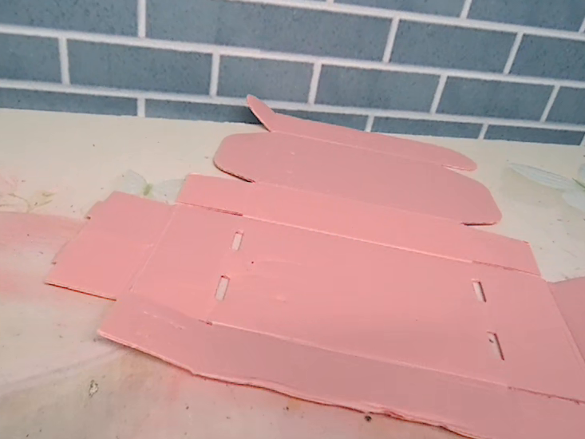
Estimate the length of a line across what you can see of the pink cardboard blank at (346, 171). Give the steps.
Actual size ≈ 21.6 cm
Edge pixels: (220, 146), (493, 201)
Size in pixels = √((493 - 220)² + (201 - 146)²) = 278 px
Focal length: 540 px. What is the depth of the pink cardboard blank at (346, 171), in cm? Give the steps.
Depth = focal length · actual size / size in pixels = 540 · 21.6 / 278 = 42.0 cm
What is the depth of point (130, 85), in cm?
47.0
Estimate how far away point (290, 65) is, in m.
0.484
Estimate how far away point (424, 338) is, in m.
0.279
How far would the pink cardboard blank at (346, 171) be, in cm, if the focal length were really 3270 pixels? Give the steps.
Depth = focal length · actual size / size in pixels = 3270 · 21.6 / 278 = 254.1 cm
